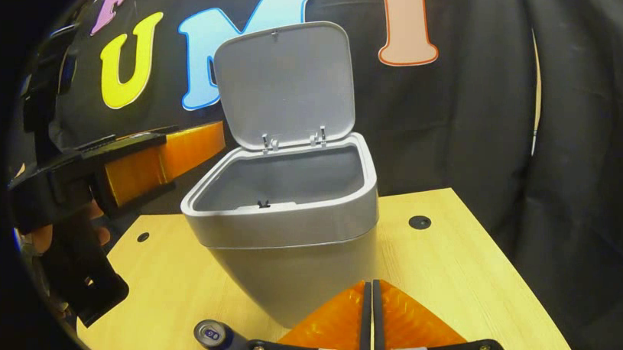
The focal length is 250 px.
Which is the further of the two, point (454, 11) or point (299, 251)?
point (454, 11)

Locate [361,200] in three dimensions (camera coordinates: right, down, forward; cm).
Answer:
(4.1, 2.4, 19.8)

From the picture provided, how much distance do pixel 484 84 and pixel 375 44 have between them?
304mm

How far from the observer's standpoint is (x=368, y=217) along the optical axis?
0.689 ft

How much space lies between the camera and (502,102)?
0.47 meters

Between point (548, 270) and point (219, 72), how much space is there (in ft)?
3.02

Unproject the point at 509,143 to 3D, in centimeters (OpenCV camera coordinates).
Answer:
(52.8, -10.5, 49.7)

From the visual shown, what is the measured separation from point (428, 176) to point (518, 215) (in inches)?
13.40

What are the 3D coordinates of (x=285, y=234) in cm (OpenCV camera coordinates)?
(-2.5, 6.0, 21.3)

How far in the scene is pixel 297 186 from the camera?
16.39 inches

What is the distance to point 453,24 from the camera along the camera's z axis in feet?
1.38

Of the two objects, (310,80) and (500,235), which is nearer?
(310,80)

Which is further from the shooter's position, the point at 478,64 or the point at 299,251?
the point at 478,64

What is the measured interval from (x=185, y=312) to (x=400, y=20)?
880mm

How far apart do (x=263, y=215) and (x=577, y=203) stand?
2.166 feet

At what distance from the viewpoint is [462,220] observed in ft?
1.60

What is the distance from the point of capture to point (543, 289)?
0.39m

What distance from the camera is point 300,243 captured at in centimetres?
21.5

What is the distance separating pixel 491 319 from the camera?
0.781ft

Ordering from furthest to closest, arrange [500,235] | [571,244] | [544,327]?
[500,235]
[571,244]
[544,327]

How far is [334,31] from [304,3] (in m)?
0.29

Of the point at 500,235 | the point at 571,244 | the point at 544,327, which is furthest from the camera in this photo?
the point at 500,235

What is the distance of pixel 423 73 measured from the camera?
50.0cm
